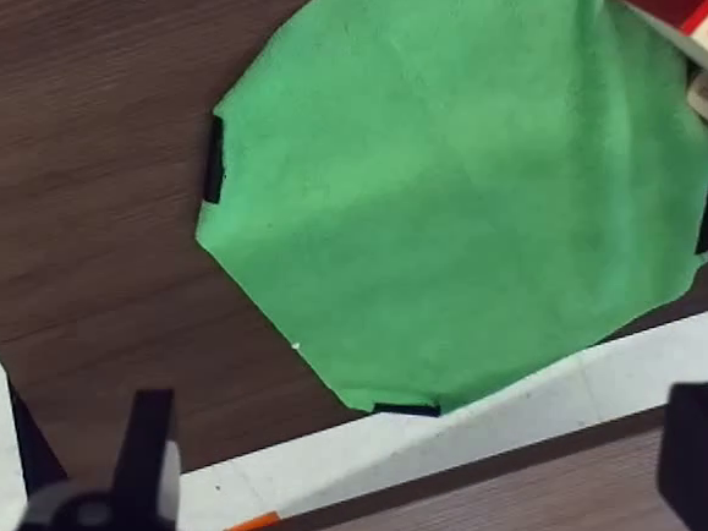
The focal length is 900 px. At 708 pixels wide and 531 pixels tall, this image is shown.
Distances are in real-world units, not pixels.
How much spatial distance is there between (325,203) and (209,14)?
0.127 m

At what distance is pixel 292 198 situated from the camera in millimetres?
521

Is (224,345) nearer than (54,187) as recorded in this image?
No

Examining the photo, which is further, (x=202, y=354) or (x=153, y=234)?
(x=202, y=354)

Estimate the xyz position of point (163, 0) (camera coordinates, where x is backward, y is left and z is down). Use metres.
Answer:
(-0.453, 0.096, -0.133)

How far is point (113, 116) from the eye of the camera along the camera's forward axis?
477 millimetres

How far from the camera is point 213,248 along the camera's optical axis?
52.8 cm

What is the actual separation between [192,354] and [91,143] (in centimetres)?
15.4

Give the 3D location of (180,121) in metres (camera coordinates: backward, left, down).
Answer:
(-0.486, 0.095, -0.078)

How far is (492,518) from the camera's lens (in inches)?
26.54

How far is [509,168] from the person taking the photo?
1.752 feet

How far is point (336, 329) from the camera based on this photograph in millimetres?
576

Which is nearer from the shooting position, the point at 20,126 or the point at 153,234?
the point at 20,126

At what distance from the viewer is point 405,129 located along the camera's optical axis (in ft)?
1.674

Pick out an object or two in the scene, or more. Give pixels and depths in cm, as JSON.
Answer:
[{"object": "green cloth", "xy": [443, 174], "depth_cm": 52.9}]

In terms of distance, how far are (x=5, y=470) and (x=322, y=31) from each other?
1301 millimetres

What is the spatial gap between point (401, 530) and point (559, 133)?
1.034 ft

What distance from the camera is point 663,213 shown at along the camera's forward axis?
0.566 meters
